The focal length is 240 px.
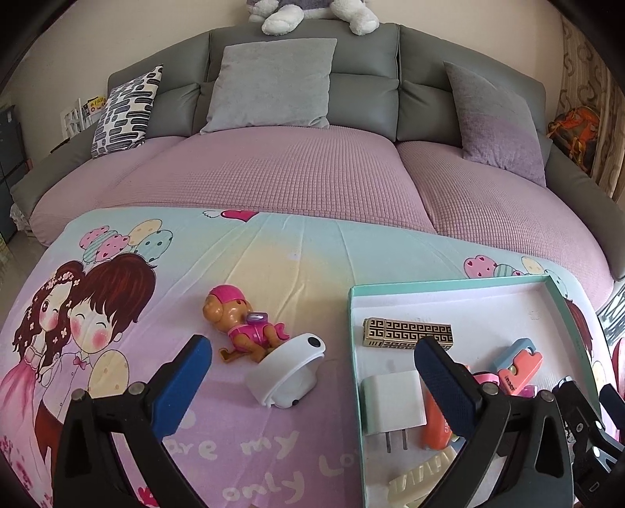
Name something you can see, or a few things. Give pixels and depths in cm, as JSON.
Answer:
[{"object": "bench", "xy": [273, 273], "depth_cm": 24.1}, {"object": "white charger plug", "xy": [392, 403], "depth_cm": 13.3}, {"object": "toy puppy", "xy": [242, 324], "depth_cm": 18.3}, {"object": "gold key-patterned case", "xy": [408, 332], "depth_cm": 18.1}, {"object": "white curved gadget", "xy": [286, 371], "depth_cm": 13.6}, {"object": "sofa", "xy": [304, 183], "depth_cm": 38.8}]

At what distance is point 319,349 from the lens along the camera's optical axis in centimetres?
15.6

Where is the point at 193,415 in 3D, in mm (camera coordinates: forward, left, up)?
(146, 93, -115)

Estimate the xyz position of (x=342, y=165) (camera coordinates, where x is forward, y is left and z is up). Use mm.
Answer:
(435, -61, 202)

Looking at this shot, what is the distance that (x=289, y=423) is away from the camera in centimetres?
15.0

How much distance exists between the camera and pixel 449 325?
183 millimetres

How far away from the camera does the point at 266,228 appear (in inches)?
11.45

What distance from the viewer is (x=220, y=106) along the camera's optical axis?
0.577 m

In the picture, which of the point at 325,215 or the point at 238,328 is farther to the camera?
the point at 325,215

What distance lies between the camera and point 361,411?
0.454ft

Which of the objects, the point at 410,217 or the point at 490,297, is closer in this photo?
the point at 490,297

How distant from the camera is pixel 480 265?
0.252m

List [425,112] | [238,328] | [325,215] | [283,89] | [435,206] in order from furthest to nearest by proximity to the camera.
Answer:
[425,112]
[283,89]
[435,206]
[325,215]
[238,328]

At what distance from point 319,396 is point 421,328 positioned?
0.100m

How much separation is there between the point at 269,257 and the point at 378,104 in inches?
28.71

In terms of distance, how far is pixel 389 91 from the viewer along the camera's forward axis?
64.2cm

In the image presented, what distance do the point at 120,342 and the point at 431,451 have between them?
0.295 metres

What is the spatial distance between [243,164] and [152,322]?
35.4 centimetres
